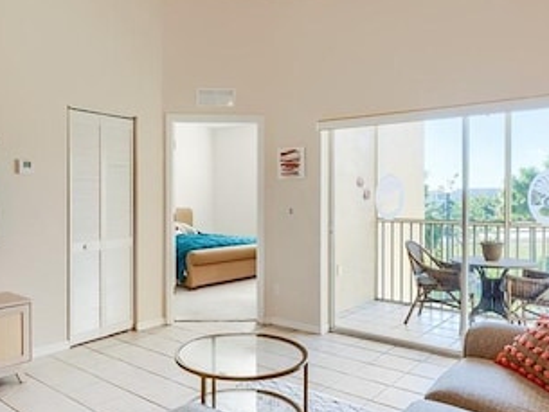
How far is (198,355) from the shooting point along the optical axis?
2.83 m

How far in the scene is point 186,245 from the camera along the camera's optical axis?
21.9 feet

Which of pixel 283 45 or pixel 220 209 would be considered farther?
pixel 220 209

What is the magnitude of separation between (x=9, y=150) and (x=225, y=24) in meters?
2.37

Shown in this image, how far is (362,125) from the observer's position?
4.46 m

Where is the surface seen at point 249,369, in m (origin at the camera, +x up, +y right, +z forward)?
(-0.87, -0.14, 2.61)

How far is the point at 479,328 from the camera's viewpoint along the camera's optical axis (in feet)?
8.87

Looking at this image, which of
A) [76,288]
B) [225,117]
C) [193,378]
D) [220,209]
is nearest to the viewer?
[193,378]

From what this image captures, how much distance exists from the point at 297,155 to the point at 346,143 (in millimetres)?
625

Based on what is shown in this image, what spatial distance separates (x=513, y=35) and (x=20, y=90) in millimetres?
3792

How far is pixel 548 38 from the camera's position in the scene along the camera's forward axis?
3724 mm

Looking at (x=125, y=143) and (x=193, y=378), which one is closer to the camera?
(x=193, y=378)

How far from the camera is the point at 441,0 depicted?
409cm

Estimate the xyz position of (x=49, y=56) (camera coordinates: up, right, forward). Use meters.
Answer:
(1.22, -1.84, 3.84)

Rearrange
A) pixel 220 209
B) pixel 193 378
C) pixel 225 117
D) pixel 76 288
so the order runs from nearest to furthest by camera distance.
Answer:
1. pixel 193 378
2. pixel 76 288
3. pixel 225 117
4. pixel 220 209

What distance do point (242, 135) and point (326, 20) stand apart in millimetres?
4792

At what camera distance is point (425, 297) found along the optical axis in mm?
4951

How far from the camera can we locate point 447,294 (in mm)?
4956

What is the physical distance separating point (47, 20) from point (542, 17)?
3.79 meters

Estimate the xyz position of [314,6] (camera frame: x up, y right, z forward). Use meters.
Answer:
(1.88, 0.35, 4.63)

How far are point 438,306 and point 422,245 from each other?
2.17 feet

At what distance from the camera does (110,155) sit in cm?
439

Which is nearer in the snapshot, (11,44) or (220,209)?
(11,44)
